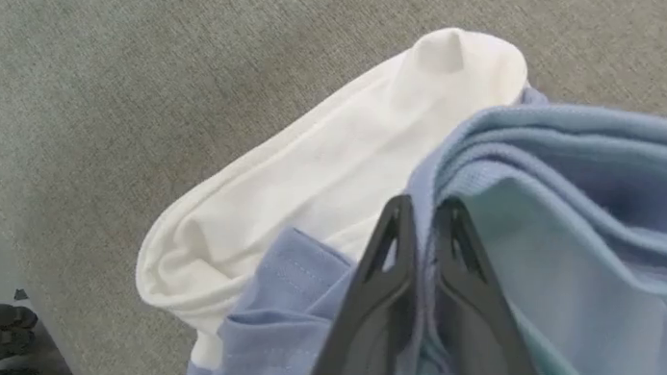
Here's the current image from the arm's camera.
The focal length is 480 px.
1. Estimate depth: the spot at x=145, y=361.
It's about 221mm away.
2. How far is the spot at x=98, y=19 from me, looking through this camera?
I'd estimate 252mm.
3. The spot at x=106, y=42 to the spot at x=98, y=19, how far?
About 14mm.
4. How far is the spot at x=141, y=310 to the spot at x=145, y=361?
It comes to 21mm.
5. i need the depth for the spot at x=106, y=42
Estimated at 250mm.
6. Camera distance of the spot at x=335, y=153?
The depth is 212mm.
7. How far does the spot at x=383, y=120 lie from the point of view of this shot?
Approximately 209mm.
